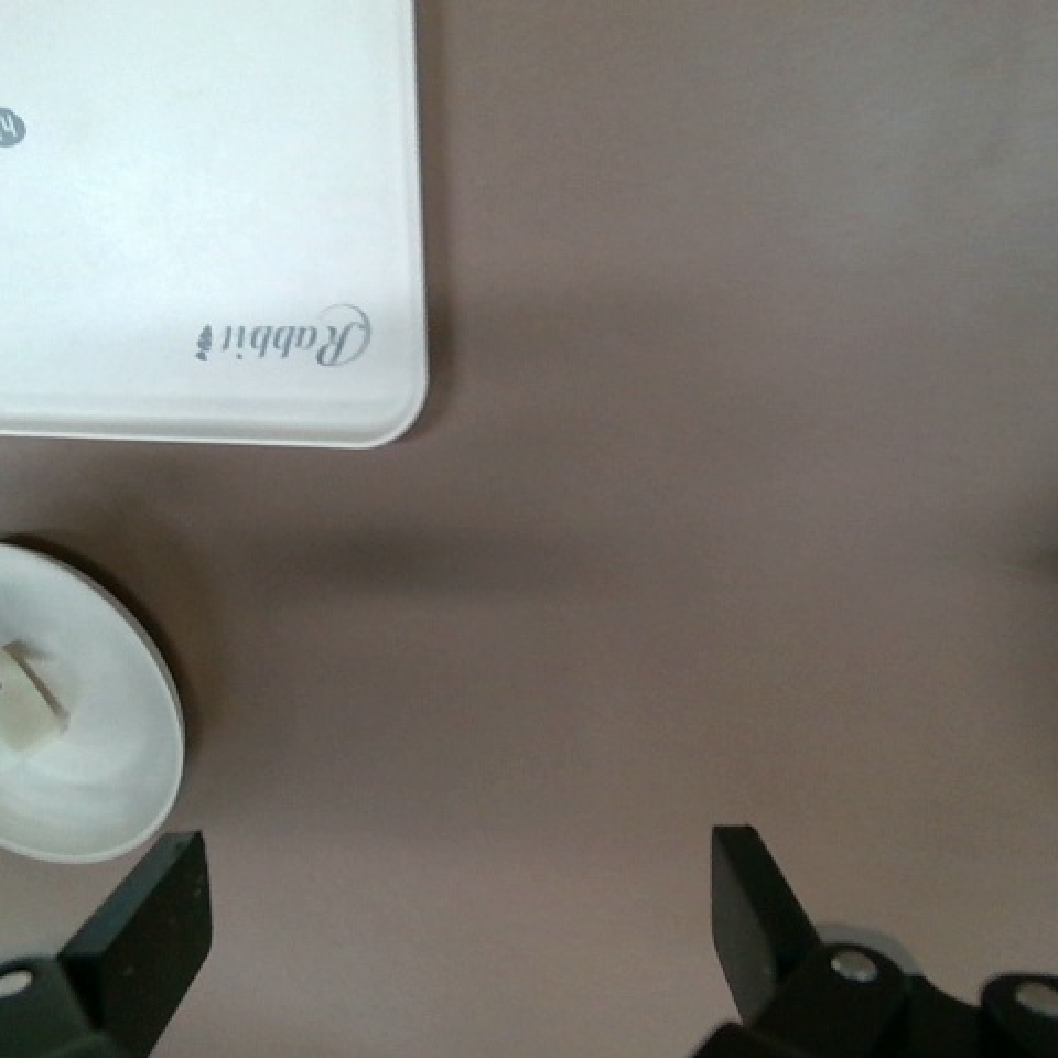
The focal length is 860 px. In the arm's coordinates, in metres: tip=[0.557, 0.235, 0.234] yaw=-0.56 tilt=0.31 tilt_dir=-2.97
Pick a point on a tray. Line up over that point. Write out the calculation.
Tray: pixel (111, 219)
Spot straight below the gripper: (609, 501)
Gap right in the picture: about -0.228 m
Gap up in the picture: about 0.125 m
Picture right, in the arm's axes = (cos(yaw), sin(yaw)) = (cos(-0.56), sin(-0.56)) = (0.847, -0.531)
Picture up, in the arm's axes = (-sin(yaw), cos(yaw)) = (0.531, 0.847)
Move = gap right * picture right + gap up * picture up = -0.228 * (0.847, -0.531) + 0.125 * (0.531, 0.847) = (-0.127, 0.227) m
Goal = tip + move = (0.557, 0.235) + (-0.127, 0.227) = (0.430, 0.462) m
Distance to move = sqrt((-0.127)^2 + 0.227^2) = 0.260 m
Lined up to begin with (within 0.02 m)? 0.260 >= 0.02, so no
